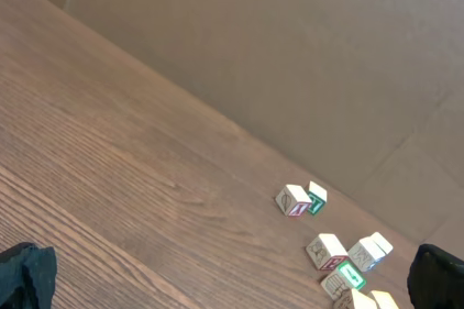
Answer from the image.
> I'd like to know the width of the numbered block @ column 291, row 199.
[A] 0.8in
[B] 1.5in
B
> how far away is the numbered block @ column 291, row 199 from the camera in this shot
[A] 18.5in
[B] 5.2in
[C] 9.8in
[D] 35.0in
A
